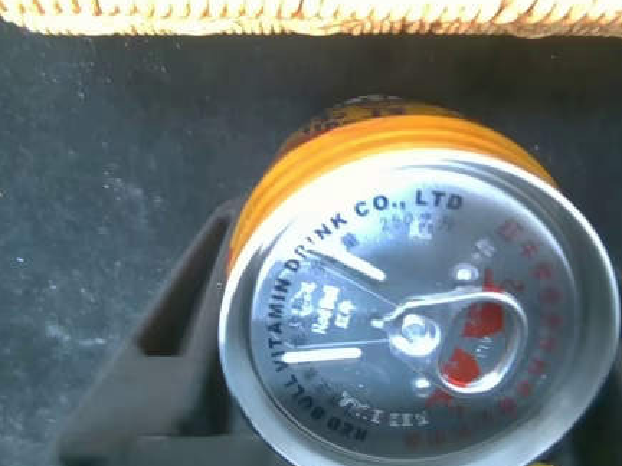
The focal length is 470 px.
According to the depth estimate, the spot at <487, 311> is 78 millimetres from the camera.
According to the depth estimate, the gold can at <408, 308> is 78 millimetres from the camera.
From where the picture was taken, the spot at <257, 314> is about 81 millimetres away.
